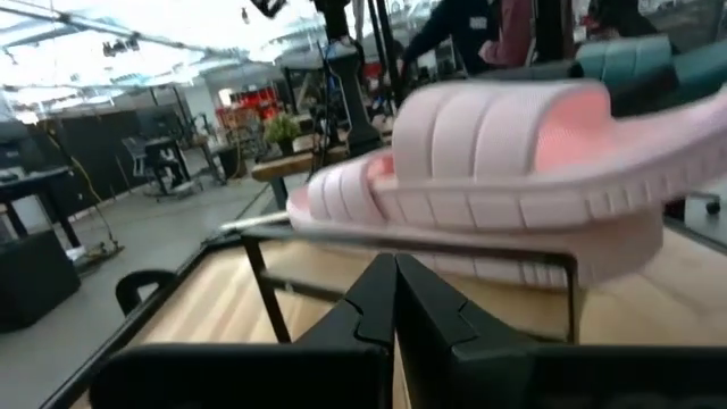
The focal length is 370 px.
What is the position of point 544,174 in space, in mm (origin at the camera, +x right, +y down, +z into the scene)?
(68, -12, 138)

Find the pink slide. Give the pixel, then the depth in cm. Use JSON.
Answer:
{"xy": [512, 159], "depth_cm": 14.5}

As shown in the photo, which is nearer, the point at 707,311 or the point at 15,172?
the point at 707,311

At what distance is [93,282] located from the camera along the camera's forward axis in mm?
3218

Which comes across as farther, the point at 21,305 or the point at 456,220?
the point at 21,305

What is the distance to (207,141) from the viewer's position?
489.2cm

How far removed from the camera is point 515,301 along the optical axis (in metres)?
0.173

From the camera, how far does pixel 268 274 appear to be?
26.5 cm

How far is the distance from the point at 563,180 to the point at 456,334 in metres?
0.095

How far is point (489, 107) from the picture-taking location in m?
0.154

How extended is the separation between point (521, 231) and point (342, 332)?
0.120m

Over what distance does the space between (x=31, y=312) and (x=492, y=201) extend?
12.027 feet

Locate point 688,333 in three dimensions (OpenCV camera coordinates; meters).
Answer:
(0.287, 0.112, 0.323)

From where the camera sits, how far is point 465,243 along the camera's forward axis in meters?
0.180

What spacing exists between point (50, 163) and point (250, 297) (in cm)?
430.4

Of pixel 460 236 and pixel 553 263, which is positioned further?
pixel 460 236

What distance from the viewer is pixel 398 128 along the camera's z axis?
0.183m

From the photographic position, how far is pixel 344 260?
25.4 centimetres
